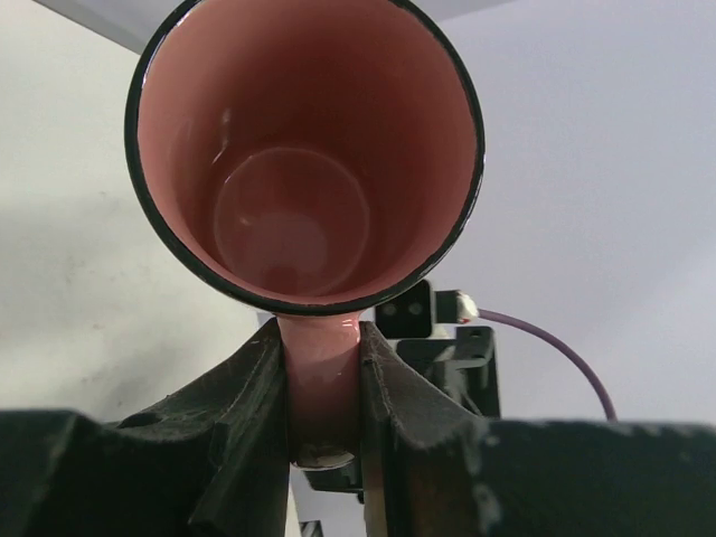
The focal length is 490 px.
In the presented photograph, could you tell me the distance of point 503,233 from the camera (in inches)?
27.84

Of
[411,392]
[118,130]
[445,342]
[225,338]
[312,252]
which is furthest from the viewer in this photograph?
[225,338]

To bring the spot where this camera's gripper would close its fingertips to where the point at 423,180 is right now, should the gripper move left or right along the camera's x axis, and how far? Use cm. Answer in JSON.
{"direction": "right", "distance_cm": 2.9}

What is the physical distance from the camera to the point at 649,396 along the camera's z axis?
0.693m

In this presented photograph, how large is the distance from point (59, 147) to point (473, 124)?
0.414 metres

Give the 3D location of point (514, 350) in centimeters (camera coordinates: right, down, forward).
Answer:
(22.9, 12.1, 71.8)

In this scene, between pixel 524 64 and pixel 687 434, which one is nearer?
pixel 687 434

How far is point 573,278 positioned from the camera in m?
0.696

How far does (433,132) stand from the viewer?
132 millimetres

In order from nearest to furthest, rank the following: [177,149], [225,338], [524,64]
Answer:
1. [177,149]
2. [225,338]
3. [524,64]

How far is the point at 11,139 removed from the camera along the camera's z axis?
0.363 m

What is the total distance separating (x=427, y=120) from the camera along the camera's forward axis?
0.133 metres

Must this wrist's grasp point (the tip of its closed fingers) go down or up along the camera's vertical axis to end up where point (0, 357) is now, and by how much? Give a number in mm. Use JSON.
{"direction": "down", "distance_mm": 44}

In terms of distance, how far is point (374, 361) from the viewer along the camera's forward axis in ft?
0.341

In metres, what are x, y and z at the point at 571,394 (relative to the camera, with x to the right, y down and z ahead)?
(0.310, 0.183, 0.710)

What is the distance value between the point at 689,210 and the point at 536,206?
7.80 inches

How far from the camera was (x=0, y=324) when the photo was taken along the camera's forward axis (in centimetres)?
33.0

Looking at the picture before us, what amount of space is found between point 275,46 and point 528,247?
63.3 centimetres

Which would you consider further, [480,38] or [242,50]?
[480,38]

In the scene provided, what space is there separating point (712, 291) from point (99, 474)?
81.1 centimetres

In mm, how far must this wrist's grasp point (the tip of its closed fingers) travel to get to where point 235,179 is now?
57

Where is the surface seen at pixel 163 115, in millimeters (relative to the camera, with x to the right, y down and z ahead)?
(-46, -36, 113)

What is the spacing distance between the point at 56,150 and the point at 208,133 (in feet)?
1.143

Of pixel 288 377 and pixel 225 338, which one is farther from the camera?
pixel 225 338

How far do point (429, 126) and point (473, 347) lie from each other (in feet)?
0.562

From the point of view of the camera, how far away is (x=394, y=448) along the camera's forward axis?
32mm

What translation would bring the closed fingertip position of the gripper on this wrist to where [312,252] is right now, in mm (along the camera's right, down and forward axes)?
(-4, -24, 8)
